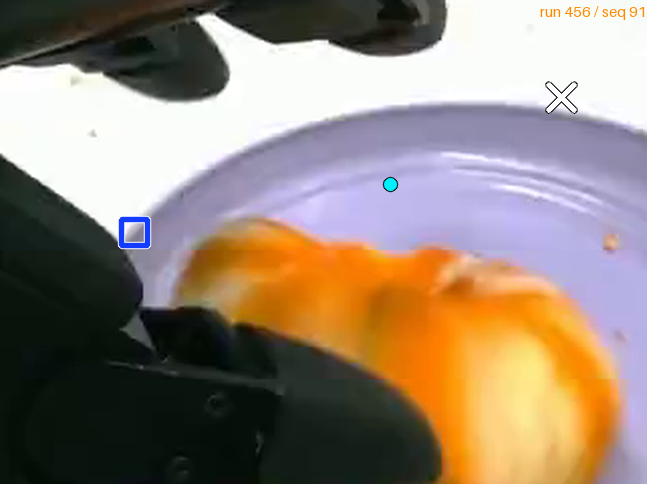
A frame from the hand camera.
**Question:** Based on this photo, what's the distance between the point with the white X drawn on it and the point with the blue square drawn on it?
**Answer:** approximately 20.3 cm

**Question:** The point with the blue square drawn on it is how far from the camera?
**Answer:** approximately 24.6 cm

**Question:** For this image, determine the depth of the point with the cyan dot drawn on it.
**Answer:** approximately 28.7 cm

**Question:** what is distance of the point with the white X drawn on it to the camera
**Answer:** approximately 35.1 cm

